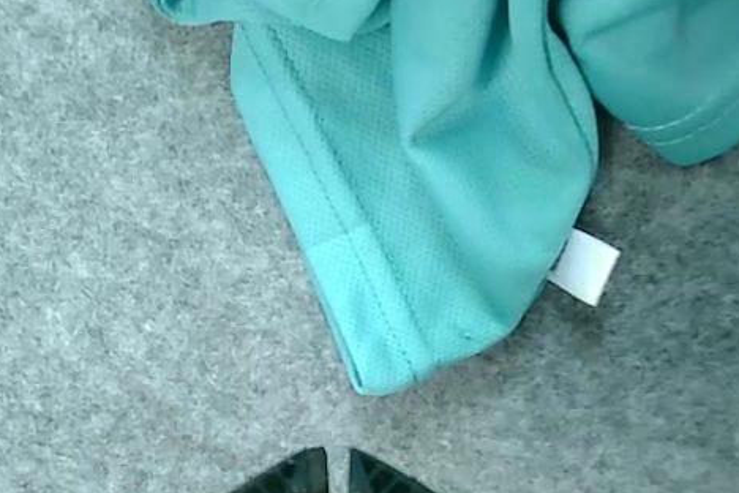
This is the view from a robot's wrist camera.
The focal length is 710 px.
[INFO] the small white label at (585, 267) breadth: 12 mm
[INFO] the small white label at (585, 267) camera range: 160 mm
